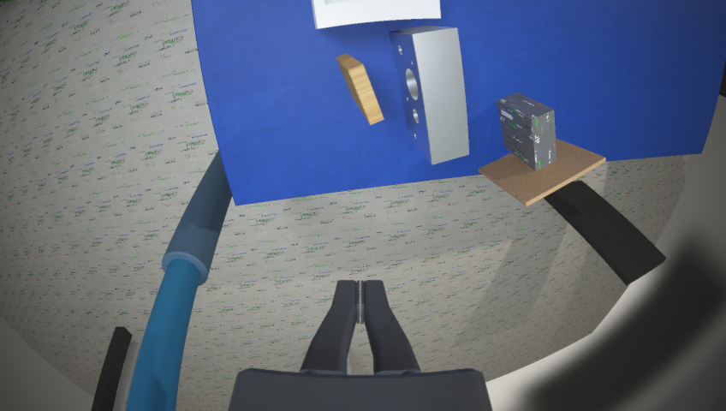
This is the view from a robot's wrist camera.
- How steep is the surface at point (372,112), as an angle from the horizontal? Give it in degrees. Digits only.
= 0
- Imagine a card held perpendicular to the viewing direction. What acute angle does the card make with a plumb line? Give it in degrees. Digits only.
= 54
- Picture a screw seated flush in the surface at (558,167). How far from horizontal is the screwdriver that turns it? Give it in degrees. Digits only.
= 12
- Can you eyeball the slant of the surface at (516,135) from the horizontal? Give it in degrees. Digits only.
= 90
